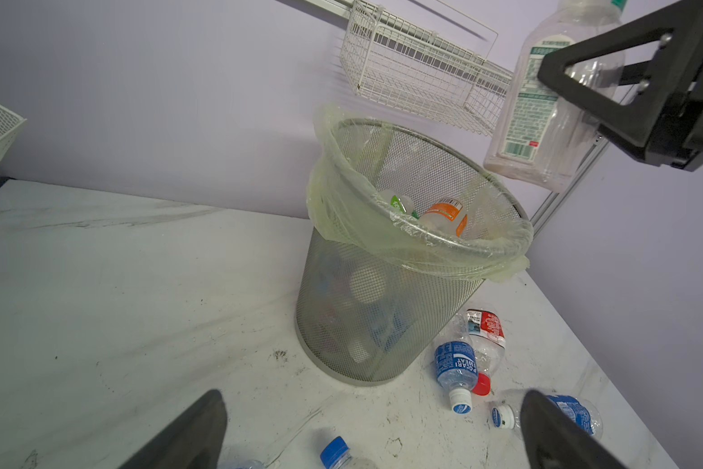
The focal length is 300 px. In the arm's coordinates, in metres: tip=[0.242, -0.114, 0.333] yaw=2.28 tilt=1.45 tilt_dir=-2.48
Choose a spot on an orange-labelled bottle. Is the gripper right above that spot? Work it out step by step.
Orange-labelled bottle: pixel (447, 213)
Going straight down, the gripper lands: below the picture
Gap right in the picture ≈ 0.129 m
Gap up in the picture ≈ 0.306 m
Picture right, in the arm's axes = (cos(yaw), sin(yaw)) = (cos(2.28), sin(2.28)) = (-0.651, 0.759)
Picture up, in the arm's axes = (-sin(yaw), cos(yaw)) = (-0.759, -0.651)
Move = gap right × picture right + gap up × picture up = 0.129 × (-0.651, 0.759) + 0.306 × (-0.759, -0.651) = (-0.316, -0.101) m
New position = tip + move = (0.242, -0.114) + (-0.316, -0.101) = (-0.074, -0.215) m
Length of the move = √((-0.316)² + (-0.101)²) = 0.332 m
Lined up (within 0.02 m)? 0.332 ≥ 0.02, so no
